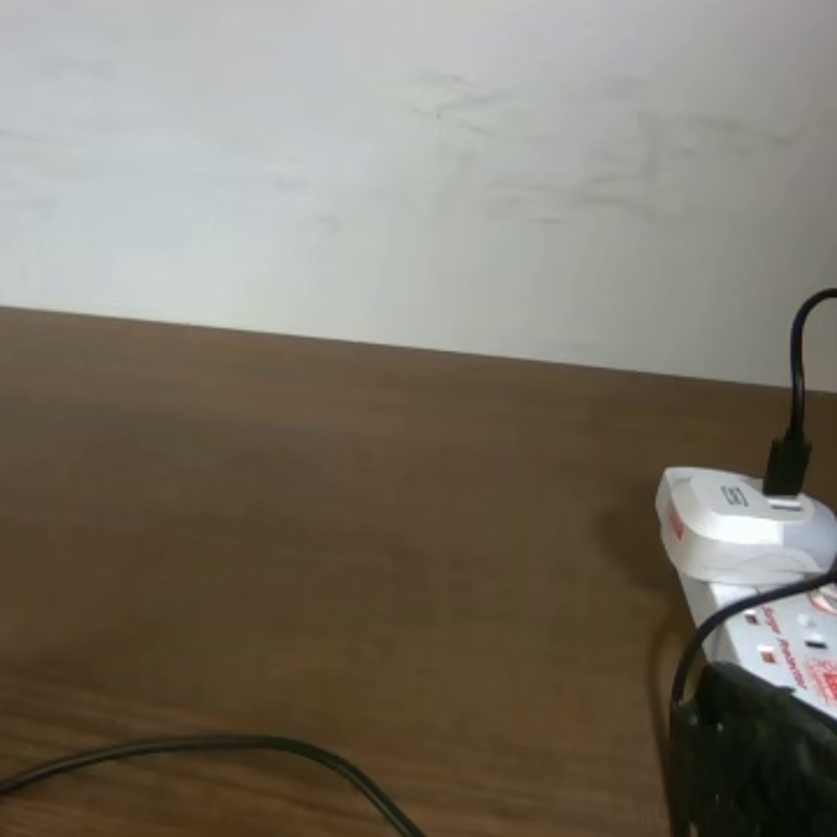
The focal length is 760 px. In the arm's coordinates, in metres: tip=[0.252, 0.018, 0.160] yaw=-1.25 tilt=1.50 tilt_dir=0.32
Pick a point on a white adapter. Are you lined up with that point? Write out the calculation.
White adapter: at (749, 542)
Spot straight below the gripper: below the picture
Error right in the picture ~ 0.187 m
Error up in the picture ~ 0.199 m
Picture right, in the arm's axes = (cos(yaw), sin(yaw)) = (cos(-1.25), sin(-1.25)) = (0.315, -0.949)
Picture up, in the arm's axes = (-sin(yaw), cos(yaw)) = (0.949, 0.315)
Move = error right * picture right + error up * picture up = 0.187 * (0.315, -0.949) + 0.199 * (0.949, 0.315) = (0.248, -0.115) m
Goal = tip + move = (0.252, 0.018) + (0.248, -0.115) = (0.500, -0.097) m
Distance to move = sqrt(0.248**2 + (-0.115)**2) = 0.273 m
Lined up (within 0.02 m)? 0.273 >= 0.02, so no
